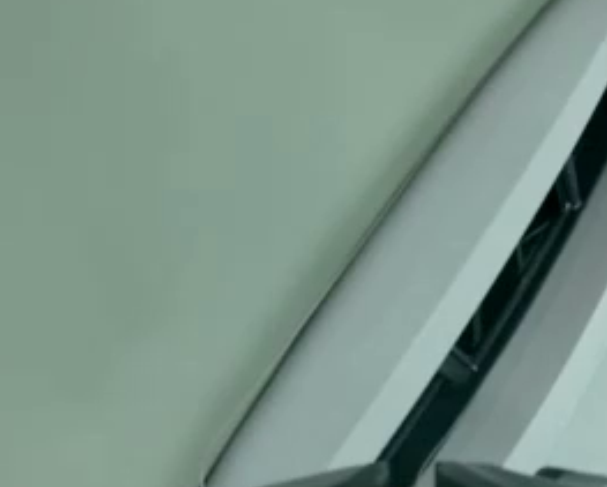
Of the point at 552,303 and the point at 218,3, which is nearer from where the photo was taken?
the point at 218,3

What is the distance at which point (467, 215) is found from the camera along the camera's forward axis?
17.47 inches

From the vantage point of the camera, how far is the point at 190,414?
1.489 feet

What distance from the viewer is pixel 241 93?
0.380 metres

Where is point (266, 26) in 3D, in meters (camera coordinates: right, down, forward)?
(-0.049, -0.237, 0.369)

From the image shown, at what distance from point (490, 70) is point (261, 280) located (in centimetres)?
54.8

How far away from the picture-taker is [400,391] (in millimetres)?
408

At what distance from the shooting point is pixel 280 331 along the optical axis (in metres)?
0.498

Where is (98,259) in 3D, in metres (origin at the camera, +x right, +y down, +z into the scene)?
(-0.213, 0.012, 0.355)

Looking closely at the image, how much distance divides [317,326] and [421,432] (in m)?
0.807

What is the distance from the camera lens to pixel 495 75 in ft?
1.869

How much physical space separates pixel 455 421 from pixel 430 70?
1.029 m

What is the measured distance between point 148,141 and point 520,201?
46.5 cm

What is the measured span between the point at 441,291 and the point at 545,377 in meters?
0.793

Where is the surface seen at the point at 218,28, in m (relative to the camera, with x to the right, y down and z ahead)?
(-0.095, -0.220, 0.347)

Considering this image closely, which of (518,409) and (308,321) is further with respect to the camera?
(518,409)

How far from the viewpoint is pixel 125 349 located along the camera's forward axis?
15.36 inches

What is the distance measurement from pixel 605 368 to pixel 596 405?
0.414 meters

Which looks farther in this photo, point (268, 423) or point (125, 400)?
point (268, 423)

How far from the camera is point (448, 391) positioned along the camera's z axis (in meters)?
1.039

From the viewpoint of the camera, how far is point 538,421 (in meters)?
0.830

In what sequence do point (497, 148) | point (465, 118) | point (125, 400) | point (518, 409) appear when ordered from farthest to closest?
point (518, 409) > point (465, 118) > point (497, 148) > point (125, 400)

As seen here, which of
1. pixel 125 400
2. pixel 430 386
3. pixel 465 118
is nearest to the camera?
pixel 125 400
